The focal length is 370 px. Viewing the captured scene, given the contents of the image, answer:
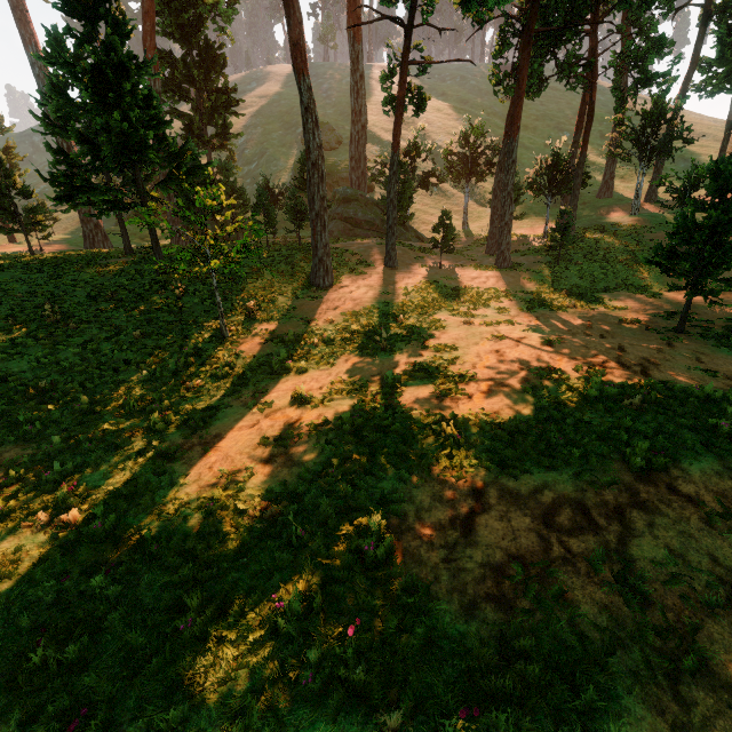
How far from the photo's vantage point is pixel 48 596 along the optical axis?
5.19 metres

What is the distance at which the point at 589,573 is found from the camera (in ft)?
16.2

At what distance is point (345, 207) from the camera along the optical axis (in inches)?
1286

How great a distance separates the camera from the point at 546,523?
570cm

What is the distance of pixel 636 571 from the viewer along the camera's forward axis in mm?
4934

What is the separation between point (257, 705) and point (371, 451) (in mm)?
4414

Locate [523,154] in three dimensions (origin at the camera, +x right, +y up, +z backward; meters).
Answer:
(21.24, 28.50, -49.44)

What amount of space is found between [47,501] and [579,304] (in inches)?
841

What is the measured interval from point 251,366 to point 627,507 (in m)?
10.7

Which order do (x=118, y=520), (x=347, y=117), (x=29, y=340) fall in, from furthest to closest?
(x=347, y=117) → (x=29, y=340) → (x=118, y=520)

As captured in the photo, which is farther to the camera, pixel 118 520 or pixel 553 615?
pixel 118 520

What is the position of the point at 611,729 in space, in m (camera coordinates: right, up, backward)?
(2.44, -3.61, -3.64)

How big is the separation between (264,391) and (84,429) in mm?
4603

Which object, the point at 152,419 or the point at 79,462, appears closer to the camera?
the point at 79,462

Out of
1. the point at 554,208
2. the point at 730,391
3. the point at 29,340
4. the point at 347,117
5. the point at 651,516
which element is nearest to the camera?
the point at 651,516

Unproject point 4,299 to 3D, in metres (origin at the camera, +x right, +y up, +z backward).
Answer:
(-16.12, 2.98, -16.30)

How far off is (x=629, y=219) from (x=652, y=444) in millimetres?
32804

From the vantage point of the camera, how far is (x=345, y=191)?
3256cm

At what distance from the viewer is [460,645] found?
4258mm

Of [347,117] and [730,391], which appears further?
[347,117]

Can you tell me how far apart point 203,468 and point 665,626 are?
7.79 meters

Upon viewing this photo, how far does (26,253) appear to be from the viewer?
27.8 m

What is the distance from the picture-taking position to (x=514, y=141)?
22.2m
